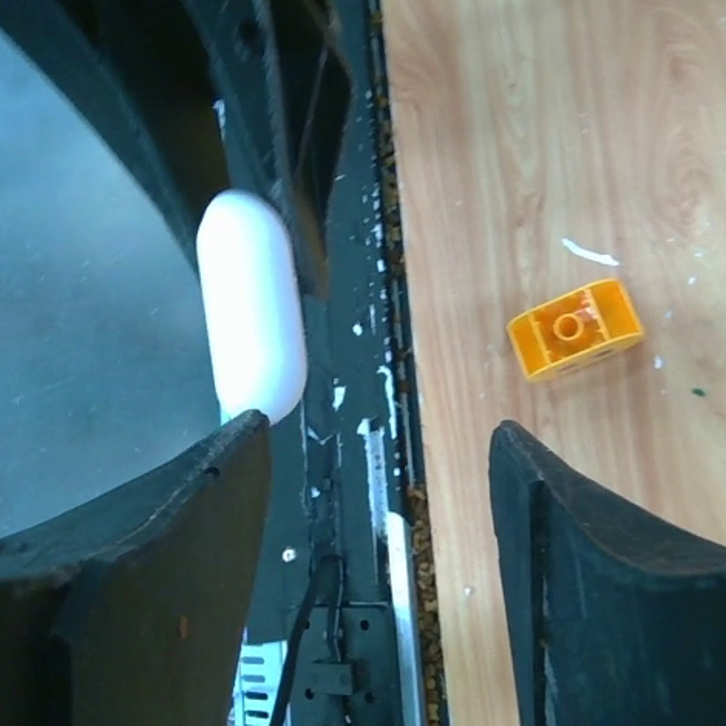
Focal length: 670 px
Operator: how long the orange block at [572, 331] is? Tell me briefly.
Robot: It's about 2.5 inches long.
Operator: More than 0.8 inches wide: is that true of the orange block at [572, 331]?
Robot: Yes.
